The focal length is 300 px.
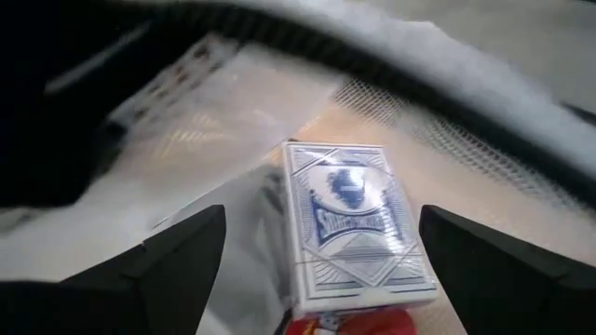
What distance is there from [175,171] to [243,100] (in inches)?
4.31

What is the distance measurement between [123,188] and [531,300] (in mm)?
322

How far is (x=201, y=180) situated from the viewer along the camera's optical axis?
0.955 ft

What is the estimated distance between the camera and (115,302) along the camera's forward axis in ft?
0.164

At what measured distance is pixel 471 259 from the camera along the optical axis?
7.9cm

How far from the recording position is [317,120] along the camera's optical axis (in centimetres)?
31.3

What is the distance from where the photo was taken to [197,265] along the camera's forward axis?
81 mm

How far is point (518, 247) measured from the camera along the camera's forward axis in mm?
71

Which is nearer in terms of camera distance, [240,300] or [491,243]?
[491,243]

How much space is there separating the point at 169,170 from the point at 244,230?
10.9 cm

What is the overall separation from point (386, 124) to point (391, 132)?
12mm

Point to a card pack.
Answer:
[354,223]

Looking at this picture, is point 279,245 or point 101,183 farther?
point 101,183

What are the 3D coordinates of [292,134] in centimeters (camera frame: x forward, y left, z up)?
(30.8, 0.4, 3.4)

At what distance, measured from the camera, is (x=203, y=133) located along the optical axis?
0.322m

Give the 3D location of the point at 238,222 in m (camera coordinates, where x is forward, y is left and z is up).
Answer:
(0.257, 0.049, -0.047)

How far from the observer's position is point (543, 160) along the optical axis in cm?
24.6

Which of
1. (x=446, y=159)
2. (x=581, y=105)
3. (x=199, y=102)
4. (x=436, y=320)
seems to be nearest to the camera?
(x=436, y=320)
